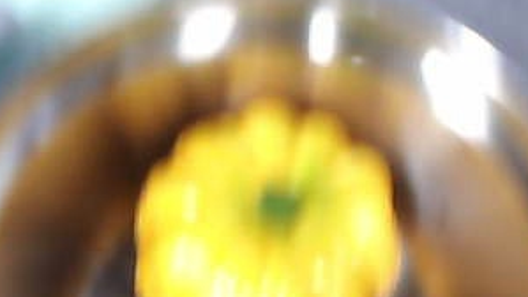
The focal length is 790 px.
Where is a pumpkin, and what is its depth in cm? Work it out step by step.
Pixel: (265, 236)
Endpoints: (143, 189), (391, 292)
Size in pixels = √((391 - 143)² + (292 - 189)²) = 269 px
True size ≈ 7.8 cm
Distance from the camera = focal length × true size / size in pixels = 790 × 7.8 / 269 = 22.9 cm
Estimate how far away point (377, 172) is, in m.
0.233
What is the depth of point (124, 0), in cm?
26.3
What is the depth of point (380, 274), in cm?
22.8
